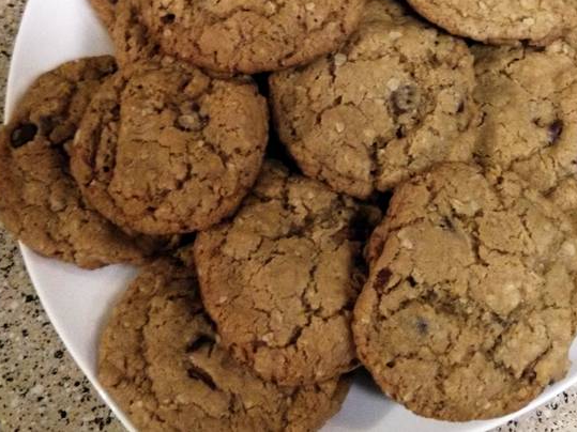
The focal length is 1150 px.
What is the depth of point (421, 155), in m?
0.376
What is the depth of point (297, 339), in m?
0.353
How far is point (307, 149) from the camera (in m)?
0.376
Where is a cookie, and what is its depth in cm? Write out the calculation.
Position in the image: (470, 296)
Edges: (442, 418), (498, 176)
Apparent size = sqrt((498 - 442)^2 + (418 - 176)^2) = 248 px
True size: about 7.7 cm
Depth = focal length * true size / apparent size = 1150 * 7.7 / 248 = 35.7 cm
